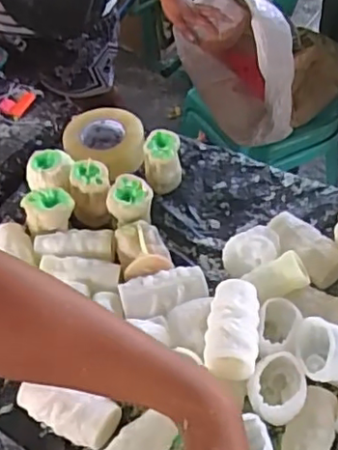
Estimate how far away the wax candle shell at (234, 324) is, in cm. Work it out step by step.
Edge pixels: (236, 279), (229, 381)
True size ≈ 12.7 cm
Size in the image = sqrt((236 - 229)^2 + (381 - 279)^2) = 102 px
Focal length ≈ 600 px
Depth = focal length * true size / size in the image = 600 * 12.7 / 102 = 74.7 cm
